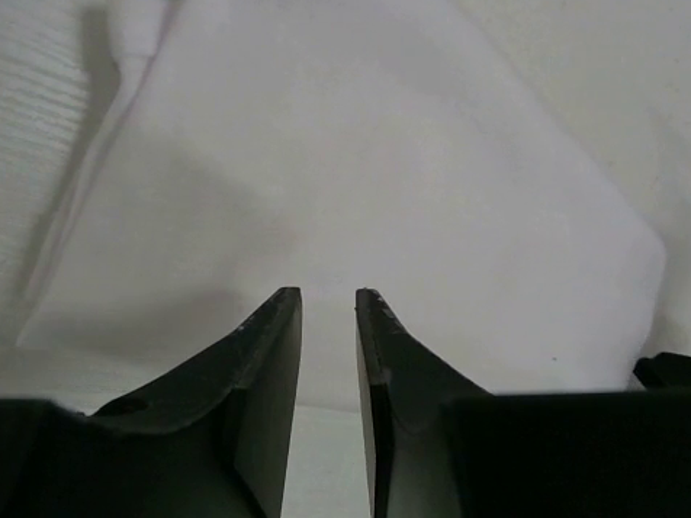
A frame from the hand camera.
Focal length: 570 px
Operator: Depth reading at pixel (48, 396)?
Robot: 0.146 meters.
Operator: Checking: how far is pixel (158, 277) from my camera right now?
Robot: 0.163 meters.
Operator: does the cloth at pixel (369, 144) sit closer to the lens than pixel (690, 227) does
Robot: Yes.
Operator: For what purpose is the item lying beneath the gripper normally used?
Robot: It is normally used for wiping or covering surfaces.
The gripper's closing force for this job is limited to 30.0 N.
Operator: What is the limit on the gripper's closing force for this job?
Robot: 30.0 N
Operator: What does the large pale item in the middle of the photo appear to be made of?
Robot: Soft fabric
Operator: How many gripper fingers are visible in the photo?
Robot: Two fingers
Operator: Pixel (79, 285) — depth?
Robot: 0.149 meters.
